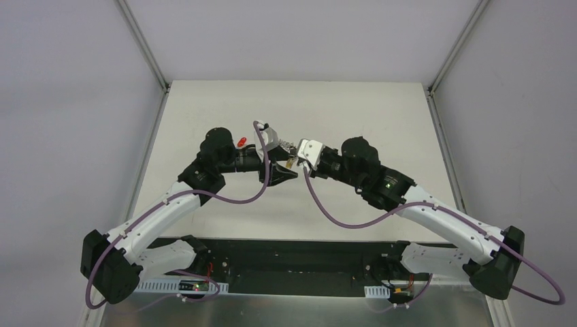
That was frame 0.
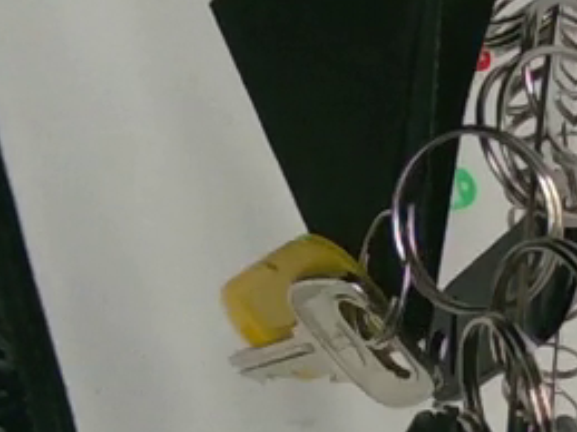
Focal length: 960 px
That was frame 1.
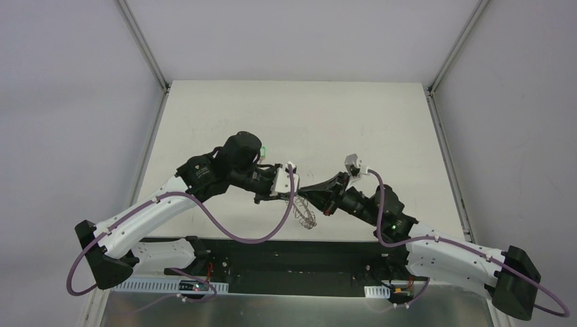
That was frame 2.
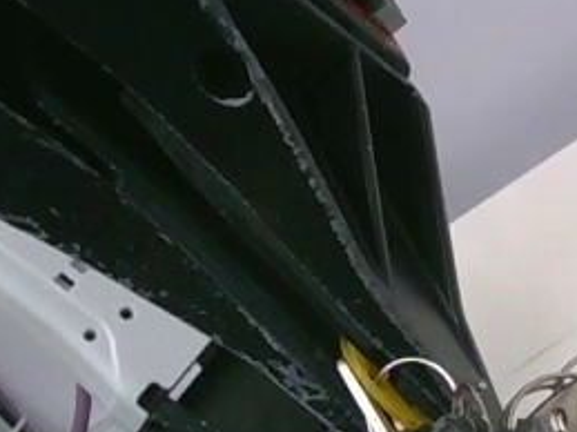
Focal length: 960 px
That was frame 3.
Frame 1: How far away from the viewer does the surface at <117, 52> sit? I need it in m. About 0.459 m
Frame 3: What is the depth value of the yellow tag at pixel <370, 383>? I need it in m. About 0.167 m
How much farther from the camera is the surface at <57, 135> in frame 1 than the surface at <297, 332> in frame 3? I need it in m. 0.265 m
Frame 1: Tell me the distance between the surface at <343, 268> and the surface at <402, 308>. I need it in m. About 0.014 m
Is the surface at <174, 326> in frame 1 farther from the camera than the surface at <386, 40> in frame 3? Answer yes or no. Yes
